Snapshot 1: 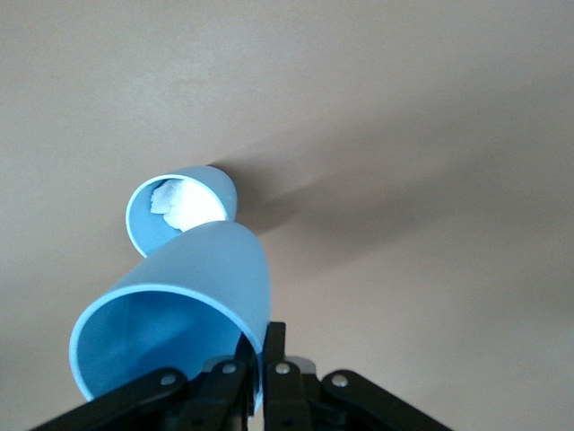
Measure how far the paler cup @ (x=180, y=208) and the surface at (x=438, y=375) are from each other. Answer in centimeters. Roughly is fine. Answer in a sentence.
I'd say 37 cm.
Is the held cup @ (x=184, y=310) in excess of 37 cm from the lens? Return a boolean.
false
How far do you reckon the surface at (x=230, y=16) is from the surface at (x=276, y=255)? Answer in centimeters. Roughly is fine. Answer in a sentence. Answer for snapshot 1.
They're about 24 cm apart.
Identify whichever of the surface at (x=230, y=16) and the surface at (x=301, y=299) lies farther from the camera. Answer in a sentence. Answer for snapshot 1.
The farther one is the surface at (x=301, y=299).
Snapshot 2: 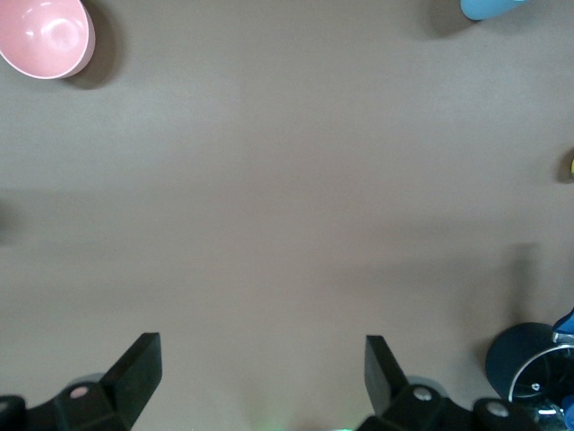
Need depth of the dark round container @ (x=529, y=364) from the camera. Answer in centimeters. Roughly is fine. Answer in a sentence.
I'd say 59 cm.
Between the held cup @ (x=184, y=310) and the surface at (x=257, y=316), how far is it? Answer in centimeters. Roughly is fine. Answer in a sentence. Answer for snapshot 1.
It's about 7 cm.
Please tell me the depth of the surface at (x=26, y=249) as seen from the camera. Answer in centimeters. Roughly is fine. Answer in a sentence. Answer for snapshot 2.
Its depth is about 60 cm.
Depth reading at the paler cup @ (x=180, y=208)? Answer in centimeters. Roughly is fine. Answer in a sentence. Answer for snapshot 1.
It's 33 cm away.
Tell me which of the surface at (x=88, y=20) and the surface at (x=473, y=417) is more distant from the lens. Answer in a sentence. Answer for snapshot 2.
It's the surface at (x=88, y=20).
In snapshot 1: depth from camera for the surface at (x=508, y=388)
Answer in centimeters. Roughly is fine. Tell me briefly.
43 cm from the camera.
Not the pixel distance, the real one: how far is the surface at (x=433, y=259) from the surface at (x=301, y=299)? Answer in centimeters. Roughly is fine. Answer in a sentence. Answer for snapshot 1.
My estimate is 15 cm.
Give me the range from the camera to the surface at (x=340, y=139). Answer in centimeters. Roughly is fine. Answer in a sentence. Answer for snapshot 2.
The camera is 56 cm from the surface at (x=340, y=139).
